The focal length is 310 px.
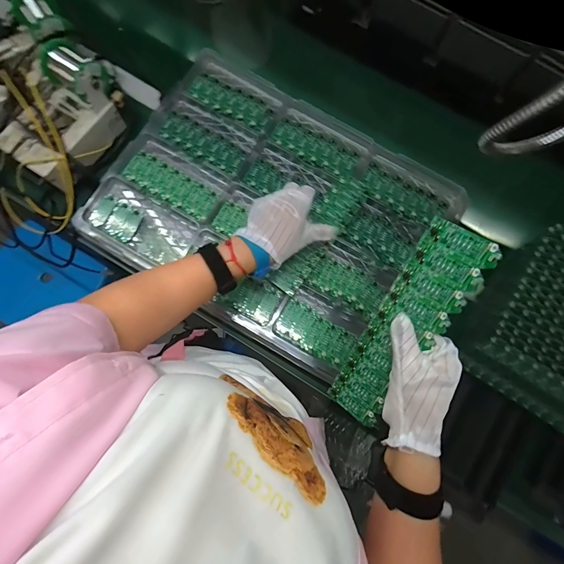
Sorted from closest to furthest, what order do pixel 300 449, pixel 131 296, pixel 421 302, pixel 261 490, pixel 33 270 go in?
pixel 261 490 → pixel 300 449 → pixel 421 302 → pixel 131 296 → pixel 33 270

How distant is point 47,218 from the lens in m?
0.588

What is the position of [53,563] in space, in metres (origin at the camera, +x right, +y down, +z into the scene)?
(-0.094, 0.115, 0.128)

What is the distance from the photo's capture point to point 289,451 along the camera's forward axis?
0.233 meters

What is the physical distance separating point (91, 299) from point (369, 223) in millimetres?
428

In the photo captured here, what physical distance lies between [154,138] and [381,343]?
20.41 inches

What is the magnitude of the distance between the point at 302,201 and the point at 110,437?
1.091 feet

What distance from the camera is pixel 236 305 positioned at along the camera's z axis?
51.0 cm

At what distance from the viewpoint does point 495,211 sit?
2.221 ft

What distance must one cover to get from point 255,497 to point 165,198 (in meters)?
0.472

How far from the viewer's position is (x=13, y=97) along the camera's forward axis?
53.0 cm

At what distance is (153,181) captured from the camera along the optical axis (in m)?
0.535

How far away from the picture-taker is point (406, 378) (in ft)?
0.918

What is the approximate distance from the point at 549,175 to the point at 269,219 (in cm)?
66.4

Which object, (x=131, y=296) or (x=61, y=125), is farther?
(x=61, y=125)

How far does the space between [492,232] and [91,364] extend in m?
0.723

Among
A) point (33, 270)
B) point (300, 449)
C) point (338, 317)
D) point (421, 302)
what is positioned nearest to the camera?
point (300, 449)

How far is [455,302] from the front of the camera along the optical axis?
0.269 meters

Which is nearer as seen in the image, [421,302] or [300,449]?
[300,449]

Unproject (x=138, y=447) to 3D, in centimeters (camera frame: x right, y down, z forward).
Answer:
(-8.2, 9.4, 17.8)

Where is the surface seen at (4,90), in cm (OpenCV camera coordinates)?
(-48.1, -33.1, 54.0)

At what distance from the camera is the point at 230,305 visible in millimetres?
512

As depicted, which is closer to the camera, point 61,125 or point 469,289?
point 469,289
